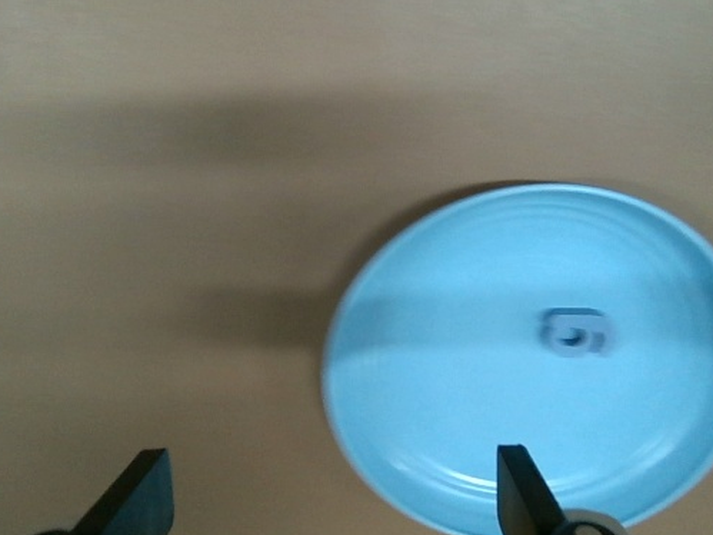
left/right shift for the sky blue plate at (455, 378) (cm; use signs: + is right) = +5.5
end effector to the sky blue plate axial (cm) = 11.8
